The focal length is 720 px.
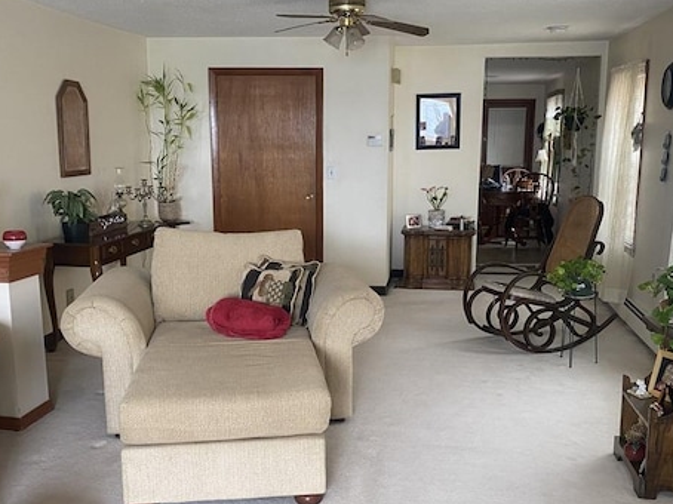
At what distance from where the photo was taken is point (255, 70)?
6172 mm

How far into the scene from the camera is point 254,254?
12.5 ft

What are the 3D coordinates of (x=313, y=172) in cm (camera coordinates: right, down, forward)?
(-20, -69, 627)

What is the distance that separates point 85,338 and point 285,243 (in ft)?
3.96

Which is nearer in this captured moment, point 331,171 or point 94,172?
point 94,172

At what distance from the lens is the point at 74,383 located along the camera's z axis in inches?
162

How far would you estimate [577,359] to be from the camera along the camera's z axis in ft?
15.0

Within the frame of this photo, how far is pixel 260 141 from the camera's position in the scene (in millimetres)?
6269

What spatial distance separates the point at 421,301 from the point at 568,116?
272cm

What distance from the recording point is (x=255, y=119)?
6.24 metres

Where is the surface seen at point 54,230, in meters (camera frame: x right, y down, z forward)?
(-1.85, -0.14, 4.72)

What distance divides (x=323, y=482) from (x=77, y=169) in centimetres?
325

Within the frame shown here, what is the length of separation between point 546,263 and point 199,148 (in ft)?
10.2

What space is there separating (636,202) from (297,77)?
9.56ft

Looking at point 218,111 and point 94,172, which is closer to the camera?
point 94,172

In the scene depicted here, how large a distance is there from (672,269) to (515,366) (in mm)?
1747

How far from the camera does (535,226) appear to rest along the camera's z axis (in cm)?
964

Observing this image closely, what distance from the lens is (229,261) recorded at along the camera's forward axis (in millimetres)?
3774

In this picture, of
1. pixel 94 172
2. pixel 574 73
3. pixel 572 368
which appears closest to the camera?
pixel 572 368

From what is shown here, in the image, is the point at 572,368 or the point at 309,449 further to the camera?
the point at 572,368

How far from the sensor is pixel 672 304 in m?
2.79

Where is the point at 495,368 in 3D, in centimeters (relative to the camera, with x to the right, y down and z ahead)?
(98, 71, 438)

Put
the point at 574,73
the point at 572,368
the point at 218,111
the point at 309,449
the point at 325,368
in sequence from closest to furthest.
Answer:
the point at 309,449 < the point at 325,368 < the point at 572,368 < the point at 218,111 < the point at 574,73
